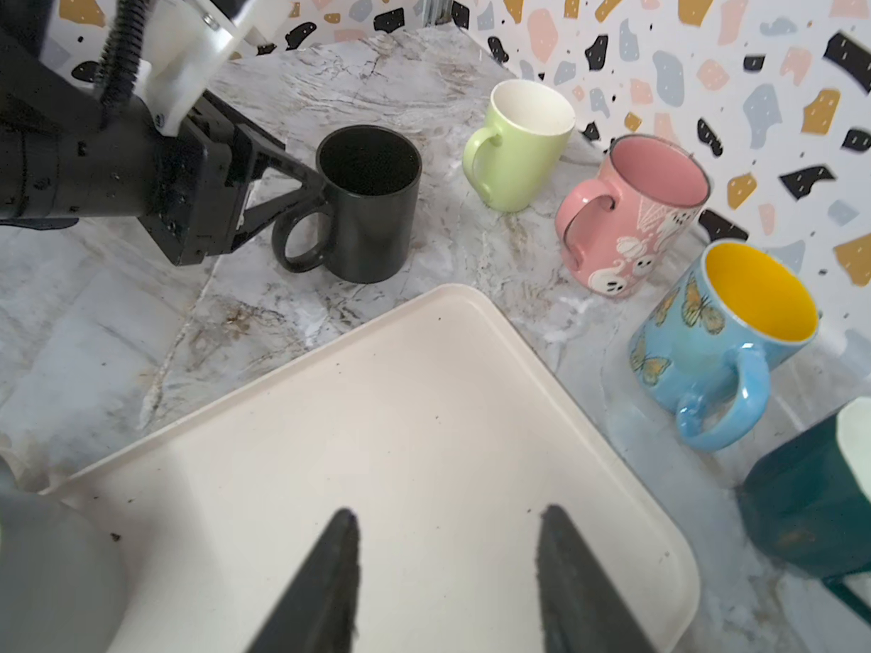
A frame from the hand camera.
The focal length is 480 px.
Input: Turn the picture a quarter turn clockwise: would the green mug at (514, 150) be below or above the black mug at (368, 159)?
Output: Below.
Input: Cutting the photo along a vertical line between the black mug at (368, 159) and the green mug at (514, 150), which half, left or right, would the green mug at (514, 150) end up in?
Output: Right.
